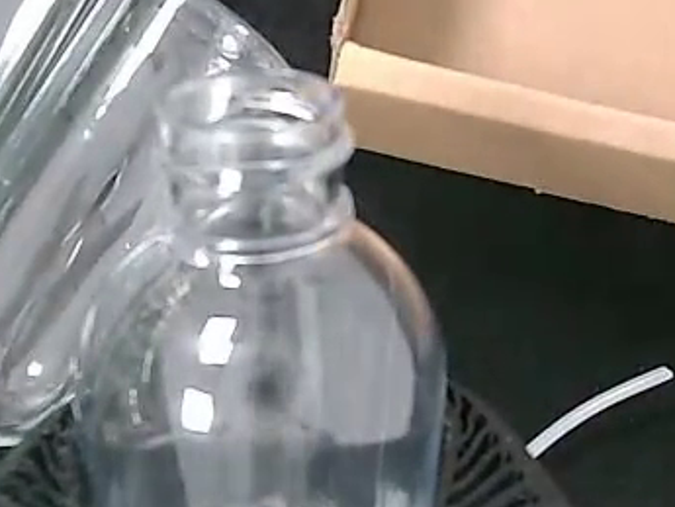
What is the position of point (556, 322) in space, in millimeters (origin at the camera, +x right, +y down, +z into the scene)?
(50, 16, 206)

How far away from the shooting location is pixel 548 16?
21.1cm

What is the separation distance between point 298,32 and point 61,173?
62 mm

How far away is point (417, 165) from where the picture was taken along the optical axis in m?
0.207

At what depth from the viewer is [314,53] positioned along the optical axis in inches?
8.06

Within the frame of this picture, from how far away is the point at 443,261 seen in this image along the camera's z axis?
0.676ft

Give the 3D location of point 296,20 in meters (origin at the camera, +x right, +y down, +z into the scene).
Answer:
(-0.009, -0.053, 0.205)

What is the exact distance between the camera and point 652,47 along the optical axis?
0.211 metres

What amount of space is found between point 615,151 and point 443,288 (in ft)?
0.181

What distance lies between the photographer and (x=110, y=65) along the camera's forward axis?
190 mm

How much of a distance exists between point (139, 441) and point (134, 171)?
94 millimetres

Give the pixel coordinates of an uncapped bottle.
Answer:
[261,423]

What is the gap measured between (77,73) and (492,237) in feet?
0.326

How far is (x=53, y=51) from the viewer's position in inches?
7.57

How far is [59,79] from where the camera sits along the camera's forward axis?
19.1 cm
